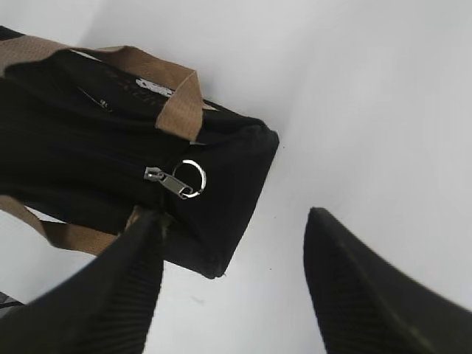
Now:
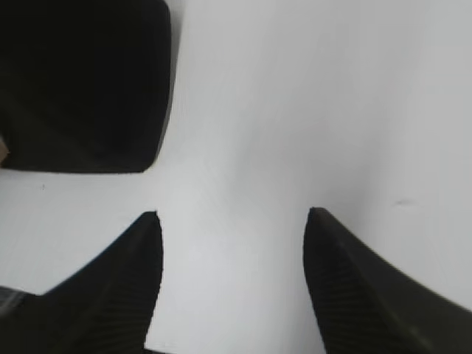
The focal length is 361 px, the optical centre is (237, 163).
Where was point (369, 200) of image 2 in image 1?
hidden
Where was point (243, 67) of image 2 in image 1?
[315, 201]
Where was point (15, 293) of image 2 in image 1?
hidden
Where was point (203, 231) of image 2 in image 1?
[253, 329]
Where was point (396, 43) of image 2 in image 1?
[443, 212]
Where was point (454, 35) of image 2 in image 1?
out of view
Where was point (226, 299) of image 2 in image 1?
out of view
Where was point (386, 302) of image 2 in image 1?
on the gripper
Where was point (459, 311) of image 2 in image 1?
on the gripper
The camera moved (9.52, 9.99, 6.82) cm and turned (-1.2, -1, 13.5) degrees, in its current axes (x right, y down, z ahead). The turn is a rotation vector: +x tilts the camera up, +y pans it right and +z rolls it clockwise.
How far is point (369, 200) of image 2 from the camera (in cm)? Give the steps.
Same point in image 1: hidden, so can't triangulate
Depth ≈ 32.7 cm
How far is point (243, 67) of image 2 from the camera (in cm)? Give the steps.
Same point in image 1: (315, 201)
Lens distortion: small
Corrected for the turn = (315, 201) rotated by (1.2, 1, -13.5) degrees = (327, 174)
Disparity in y = 174 - 67 = 107 px
Pixels from centre = 174 - 163 = 11 px
Depth = (focal length * move down - pixels from centre * move ahead) / disparity = (361 * 9.99 - 11 * 6.82) / 107 = (3606.39 - 75.02) / 107 = 3531.37 / 107 = 33.0 cm
